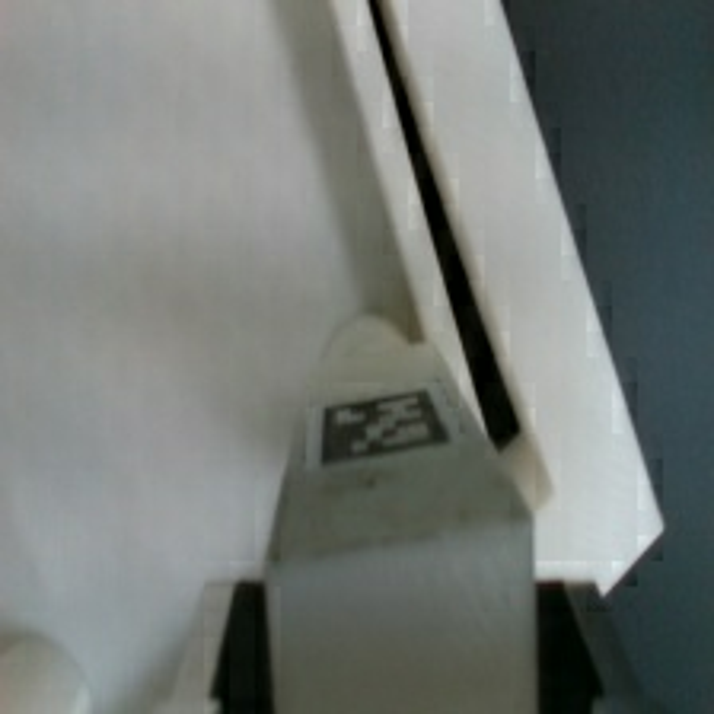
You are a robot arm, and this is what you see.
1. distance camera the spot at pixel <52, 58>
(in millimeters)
Approx. 135 mm.
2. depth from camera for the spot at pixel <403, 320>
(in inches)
Approx. 5.6 in.
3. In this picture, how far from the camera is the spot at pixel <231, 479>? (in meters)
Approx. 0.149 m.
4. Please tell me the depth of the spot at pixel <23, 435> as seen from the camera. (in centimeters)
Approx. 14.7 cm.
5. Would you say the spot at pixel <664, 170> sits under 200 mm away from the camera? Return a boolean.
True
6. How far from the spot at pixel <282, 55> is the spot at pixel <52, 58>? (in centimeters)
Approx. 6.2 cm.
